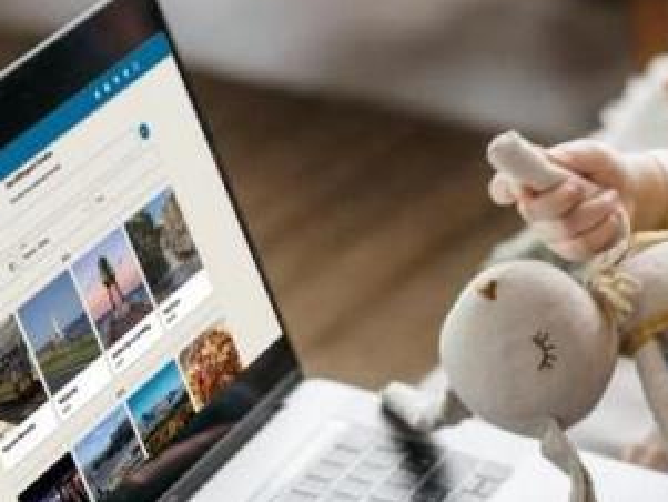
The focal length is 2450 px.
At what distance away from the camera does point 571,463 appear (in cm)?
123

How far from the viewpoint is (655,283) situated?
1296 millimetres

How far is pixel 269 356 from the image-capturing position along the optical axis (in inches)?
56.0

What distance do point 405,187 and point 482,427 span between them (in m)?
1.34

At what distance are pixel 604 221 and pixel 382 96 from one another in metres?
1.62

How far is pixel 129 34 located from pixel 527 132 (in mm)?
1507

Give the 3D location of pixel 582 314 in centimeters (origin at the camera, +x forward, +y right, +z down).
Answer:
(125, 13, 3)

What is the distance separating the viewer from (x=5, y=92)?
1.24 meters

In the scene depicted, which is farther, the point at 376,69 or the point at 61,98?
the point at 376,69

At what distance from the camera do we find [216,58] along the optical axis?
302cm

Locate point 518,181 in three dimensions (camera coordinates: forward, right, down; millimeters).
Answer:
(1308, 98, -37)

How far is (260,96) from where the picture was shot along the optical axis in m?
2.93

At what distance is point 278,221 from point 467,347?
4.68 feet

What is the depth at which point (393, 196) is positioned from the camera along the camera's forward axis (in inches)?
107

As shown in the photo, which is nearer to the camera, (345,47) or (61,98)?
(61,98)

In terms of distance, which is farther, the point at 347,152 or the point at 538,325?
the point at 347,152

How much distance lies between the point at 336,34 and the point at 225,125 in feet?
0.92

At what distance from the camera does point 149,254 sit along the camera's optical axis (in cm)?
133

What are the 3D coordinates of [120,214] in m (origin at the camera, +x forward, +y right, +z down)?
(1.31, -0.11, -0.02)

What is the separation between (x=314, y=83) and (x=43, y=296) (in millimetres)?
1731

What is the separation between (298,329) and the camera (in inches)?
97.1
